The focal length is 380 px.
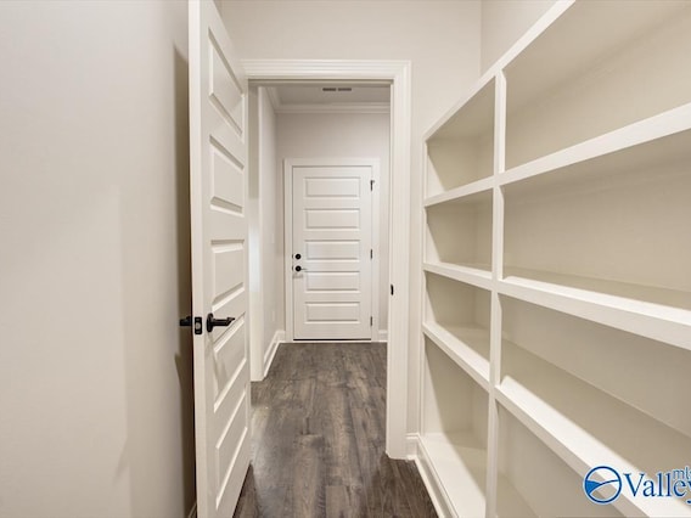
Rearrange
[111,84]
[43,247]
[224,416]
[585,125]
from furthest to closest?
1. [224,416]
2. [585,125]
3. [111,84]
4. [43,247]

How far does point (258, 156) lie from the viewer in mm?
3416

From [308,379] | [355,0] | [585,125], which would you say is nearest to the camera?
[585,125]

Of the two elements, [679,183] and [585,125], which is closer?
[679,183]

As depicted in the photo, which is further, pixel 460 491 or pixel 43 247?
pixel 460 491

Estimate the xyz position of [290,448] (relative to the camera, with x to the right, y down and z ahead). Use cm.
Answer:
(-33, 113, 228)

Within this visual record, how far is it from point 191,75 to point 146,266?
636 mm

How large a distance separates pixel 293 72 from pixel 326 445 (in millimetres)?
2153

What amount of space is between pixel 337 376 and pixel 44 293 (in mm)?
2989

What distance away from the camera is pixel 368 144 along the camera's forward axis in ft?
15.1

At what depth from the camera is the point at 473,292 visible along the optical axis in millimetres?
2132

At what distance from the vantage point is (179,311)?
149cm

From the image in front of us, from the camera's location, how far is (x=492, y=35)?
1.97 m

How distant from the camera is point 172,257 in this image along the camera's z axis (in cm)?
142

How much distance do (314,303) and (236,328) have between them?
292cm

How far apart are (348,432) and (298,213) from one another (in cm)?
278

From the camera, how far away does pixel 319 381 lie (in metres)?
3.40

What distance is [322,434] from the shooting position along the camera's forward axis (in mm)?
2448

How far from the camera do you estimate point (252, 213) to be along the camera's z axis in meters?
3.46

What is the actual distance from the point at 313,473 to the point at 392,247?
129 centimetres

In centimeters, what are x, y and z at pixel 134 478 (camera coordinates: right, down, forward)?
(-61, 64, 111)

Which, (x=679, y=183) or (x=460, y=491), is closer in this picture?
(x=679, y=183)

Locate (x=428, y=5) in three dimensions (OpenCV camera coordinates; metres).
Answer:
(0.45, -1.39, 2.10)
